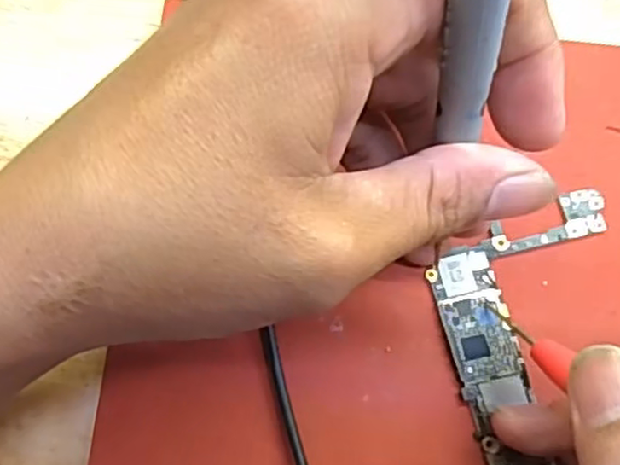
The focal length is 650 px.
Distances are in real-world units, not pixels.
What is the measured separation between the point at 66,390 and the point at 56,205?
3.86 inches

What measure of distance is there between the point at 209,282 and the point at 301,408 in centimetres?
8.2

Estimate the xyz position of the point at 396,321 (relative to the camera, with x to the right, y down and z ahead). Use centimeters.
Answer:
(2.5, 2.7, 20.3)

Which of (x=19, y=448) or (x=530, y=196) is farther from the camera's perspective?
(x=19, y=448)

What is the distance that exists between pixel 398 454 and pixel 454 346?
36mm

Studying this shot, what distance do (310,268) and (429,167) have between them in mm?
39

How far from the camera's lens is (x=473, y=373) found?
200 millimetres

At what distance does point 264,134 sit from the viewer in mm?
120

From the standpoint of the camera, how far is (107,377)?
0.613 feet

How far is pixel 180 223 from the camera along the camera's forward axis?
0.118 meters

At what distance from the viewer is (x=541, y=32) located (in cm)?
15.2

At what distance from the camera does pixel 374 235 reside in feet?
0.442

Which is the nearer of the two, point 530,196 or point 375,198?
point 375,198

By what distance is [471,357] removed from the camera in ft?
0.659

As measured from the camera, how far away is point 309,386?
0.193 meters

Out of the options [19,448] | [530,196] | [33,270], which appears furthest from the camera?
[19,448]

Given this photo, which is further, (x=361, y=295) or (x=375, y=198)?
(x=361, y=295)

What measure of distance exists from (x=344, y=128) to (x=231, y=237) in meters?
0.033

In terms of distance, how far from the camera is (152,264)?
11.8 cm

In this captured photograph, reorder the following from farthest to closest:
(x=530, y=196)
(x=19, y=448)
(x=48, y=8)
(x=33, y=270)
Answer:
(x=48, y=8)
(x=19, y=448)
(x=530, y=196)
(x=33, y=270)

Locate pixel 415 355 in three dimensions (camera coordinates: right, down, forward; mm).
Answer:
(30, 37, 201)

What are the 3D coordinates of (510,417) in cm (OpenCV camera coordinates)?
(5.2, 5.0, 18.6)

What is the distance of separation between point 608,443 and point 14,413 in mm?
159
